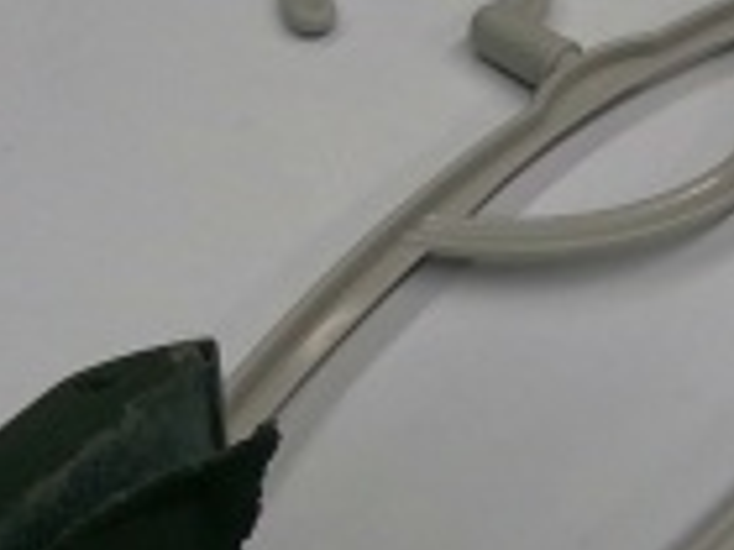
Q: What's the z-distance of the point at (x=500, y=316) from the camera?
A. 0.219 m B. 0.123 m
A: A.
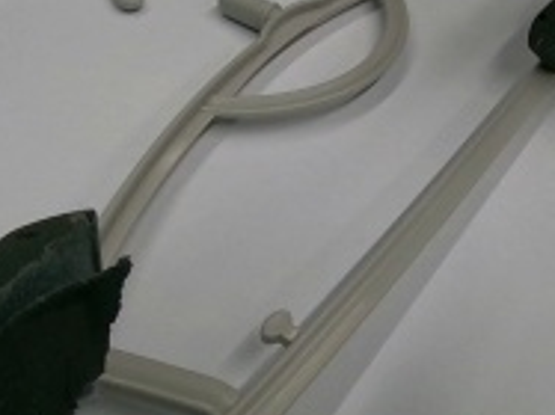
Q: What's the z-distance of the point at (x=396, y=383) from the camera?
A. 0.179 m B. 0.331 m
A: A.
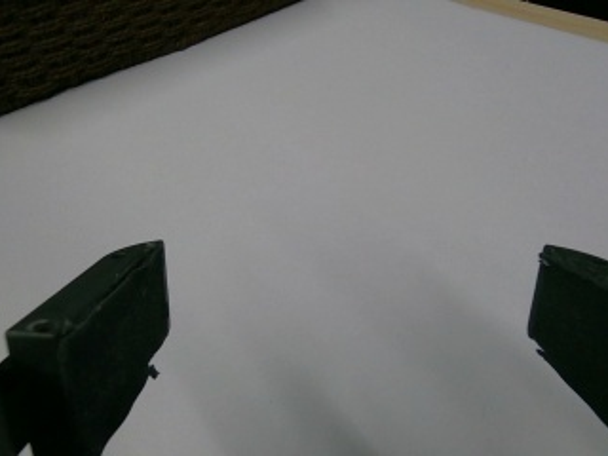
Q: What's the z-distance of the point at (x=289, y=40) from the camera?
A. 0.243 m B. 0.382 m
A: B.
